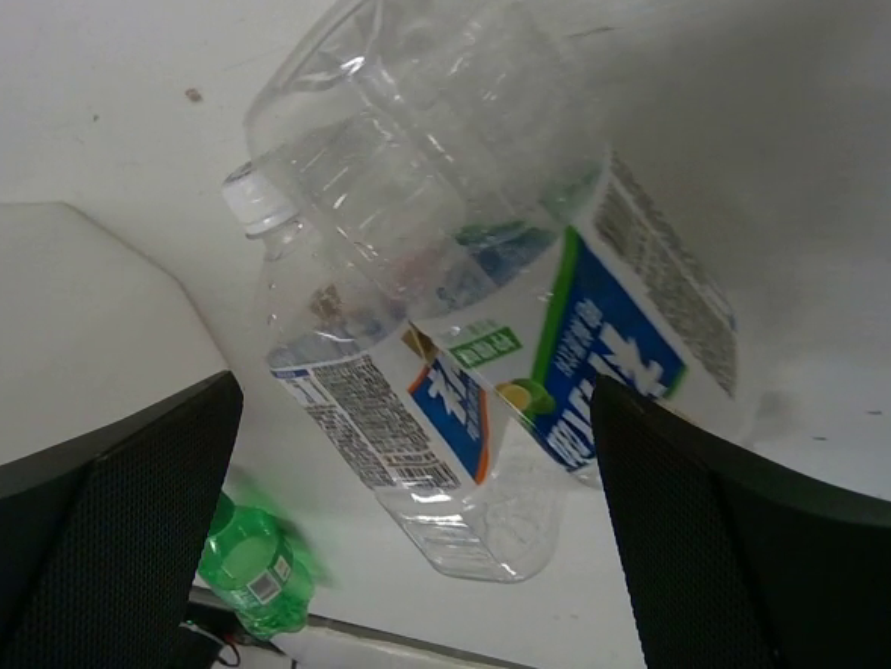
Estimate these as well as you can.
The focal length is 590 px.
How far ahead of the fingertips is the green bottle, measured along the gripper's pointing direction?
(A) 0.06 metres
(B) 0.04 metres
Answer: (B)
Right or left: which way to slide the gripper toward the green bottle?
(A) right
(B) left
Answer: (B)
